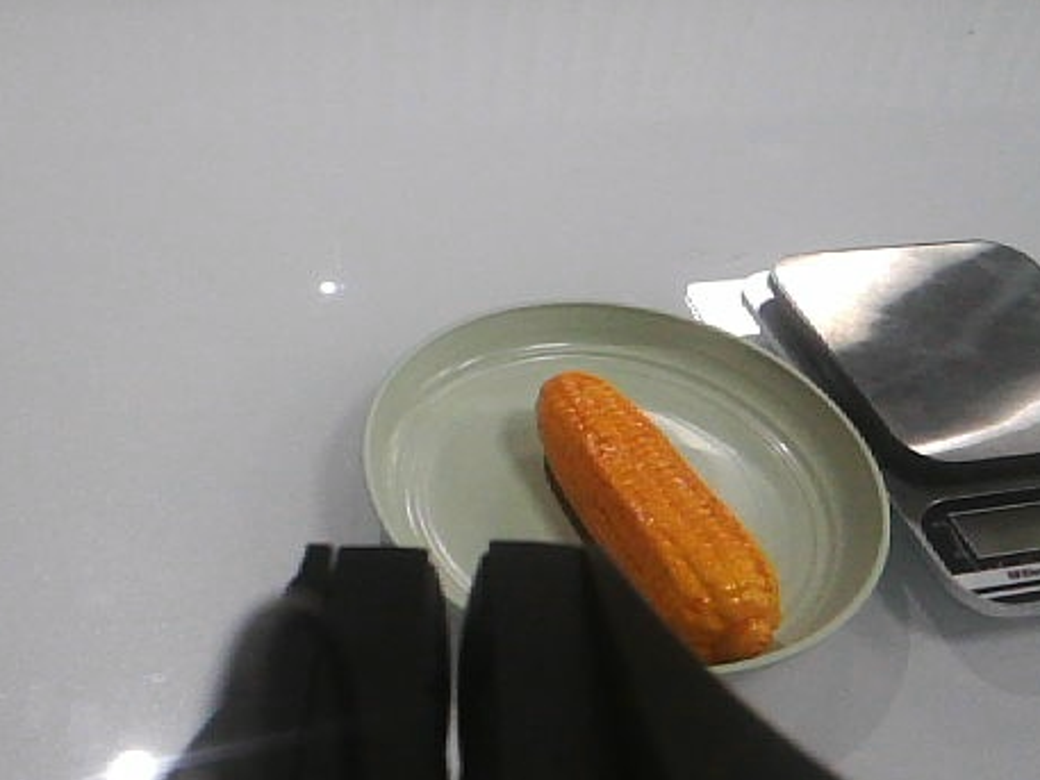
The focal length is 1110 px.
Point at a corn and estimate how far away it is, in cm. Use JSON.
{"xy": [677, 542], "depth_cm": 37.1}
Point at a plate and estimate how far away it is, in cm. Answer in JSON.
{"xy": [449, 444], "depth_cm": 44.8}
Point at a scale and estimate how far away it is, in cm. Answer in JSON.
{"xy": [1022, 437], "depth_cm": 43.7}
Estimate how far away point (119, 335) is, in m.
0.497
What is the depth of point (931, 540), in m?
0.408
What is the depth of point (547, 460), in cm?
44.2
